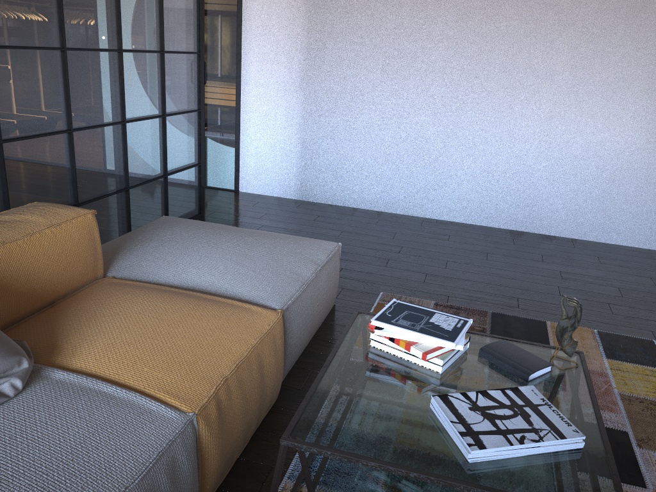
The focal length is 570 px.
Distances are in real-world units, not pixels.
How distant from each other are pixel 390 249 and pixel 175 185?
1518mm

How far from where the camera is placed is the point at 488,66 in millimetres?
4290

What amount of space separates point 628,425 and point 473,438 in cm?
117

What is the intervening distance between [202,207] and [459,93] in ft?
7.07

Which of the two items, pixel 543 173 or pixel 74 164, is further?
pixel 543 173

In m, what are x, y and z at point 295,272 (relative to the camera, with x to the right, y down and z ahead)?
(-0.14, 0.10, 2.44)

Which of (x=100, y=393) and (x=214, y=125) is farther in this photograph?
(x=214, y=125)

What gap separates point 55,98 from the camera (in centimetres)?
264

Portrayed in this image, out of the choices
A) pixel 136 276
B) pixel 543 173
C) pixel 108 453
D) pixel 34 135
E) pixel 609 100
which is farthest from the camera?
pixel 543 173

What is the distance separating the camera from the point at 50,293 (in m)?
1.96

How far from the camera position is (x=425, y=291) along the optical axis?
10.7 feet

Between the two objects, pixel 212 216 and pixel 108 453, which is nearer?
pixel 108 453

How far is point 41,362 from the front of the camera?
159 cm

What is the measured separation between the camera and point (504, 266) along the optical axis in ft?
12.4

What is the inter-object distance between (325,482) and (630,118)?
149 inches

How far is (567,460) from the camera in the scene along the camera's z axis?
4.34ft

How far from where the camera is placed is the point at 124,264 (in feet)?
7.78

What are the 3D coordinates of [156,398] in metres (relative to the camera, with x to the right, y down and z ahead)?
(-0.45, 0.39, 1.50)

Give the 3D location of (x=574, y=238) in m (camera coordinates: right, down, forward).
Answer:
(1.95, -0.09, 4.49)

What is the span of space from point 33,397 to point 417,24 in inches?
152

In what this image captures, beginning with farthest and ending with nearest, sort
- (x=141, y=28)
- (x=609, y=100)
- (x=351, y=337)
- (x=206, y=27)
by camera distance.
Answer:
(x=206, y=27), (x=609, y=100), (x=141, y=28), (x=351, y=337)

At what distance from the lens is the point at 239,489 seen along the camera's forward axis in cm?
172

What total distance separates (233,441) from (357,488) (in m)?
0.41
